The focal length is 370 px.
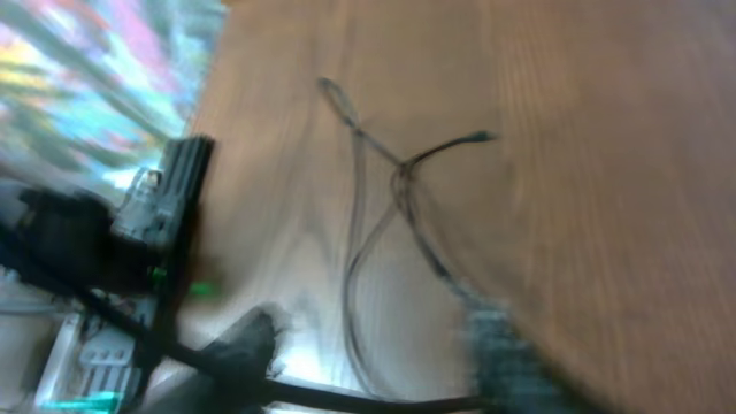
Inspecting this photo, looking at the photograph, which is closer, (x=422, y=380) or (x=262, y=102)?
(x=422, y=380)

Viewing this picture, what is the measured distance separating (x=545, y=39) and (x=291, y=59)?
0.362 m

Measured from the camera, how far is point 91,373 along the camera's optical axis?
37.5cm

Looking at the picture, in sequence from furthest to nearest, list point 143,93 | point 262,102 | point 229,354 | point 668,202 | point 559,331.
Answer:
point 143,93 → point 262,102 → point 668,202 → point 559,331 → point 229,354

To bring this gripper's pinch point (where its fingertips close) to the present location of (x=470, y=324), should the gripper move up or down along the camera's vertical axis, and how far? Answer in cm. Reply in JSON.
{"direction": "down", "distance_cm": 6.9}

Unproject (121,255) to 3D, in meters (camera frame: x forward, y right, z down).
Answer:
(0.402, -0.264, 0.055)

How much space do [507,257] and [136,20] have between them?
2.908 feet

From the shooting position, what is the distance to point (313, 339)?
362mm

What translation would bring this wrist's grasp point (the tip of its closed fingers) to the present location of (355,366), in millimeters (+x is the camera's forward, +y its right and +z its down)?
(243, -8, 111)

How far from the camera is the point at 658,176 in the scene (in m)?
0.335

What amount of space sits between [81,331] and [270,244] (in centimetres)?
21.7

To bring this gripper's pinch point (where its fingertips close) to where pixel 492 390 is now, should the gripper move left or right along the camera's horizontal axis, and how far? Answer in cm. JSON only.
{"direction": "right", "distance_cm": 2.9}

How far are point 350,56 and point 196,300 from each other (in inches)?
15.25

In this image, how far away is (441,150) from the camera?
16.52 inches

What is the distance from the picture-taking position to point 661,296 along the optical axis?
29.2 cm

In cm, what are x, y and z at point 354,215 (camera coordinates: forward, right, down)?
(41.4, -1.1, 1.1)

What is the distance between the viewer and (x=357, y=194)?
0.426m

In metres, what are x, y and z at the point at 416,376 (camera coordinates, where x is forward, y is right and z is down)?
(0.318, 0.045, 0.146)

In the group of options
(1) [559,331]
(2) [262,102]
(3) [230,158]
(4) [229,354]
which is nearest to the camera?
(4) [229,354]

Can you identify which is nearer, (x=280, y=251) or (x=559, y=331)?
(x=559, y=331)

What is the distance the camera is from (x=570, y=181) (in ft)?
1.174

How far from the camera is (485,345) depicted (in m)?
0.085

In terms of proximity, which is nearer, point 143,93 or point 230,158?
point 230,158

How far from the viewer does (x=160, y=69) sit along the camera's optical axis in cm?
91.5

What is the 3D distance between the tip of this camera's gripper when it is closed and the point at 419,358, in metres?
0.255

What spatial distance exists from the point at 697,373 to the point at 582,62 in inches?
12.60

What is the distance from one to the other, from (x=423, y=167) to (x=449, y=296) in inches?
5.75
